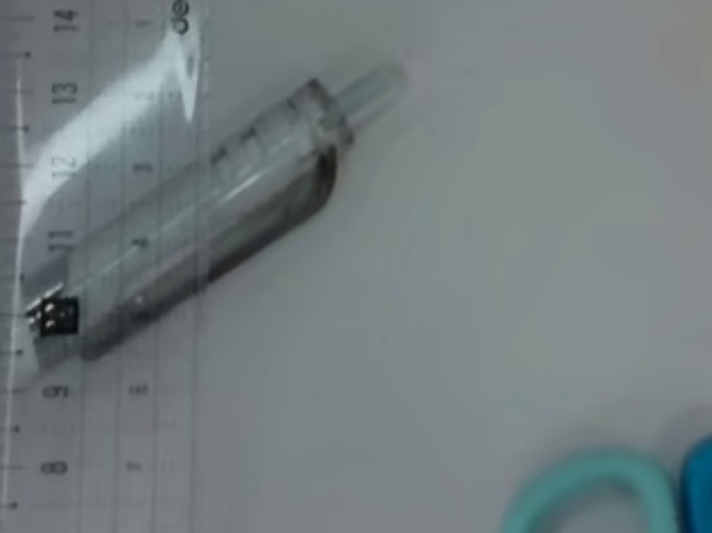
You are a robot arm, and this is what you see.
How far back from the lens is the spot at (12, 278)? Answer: 19.1 cm.
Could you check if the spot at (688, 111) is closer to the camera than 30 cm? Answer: Yes
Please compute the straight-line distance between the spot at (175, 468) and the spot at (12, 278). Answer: Estimated: 3.5 cm.
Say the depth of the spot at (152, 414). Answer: 19.3 cm or so.
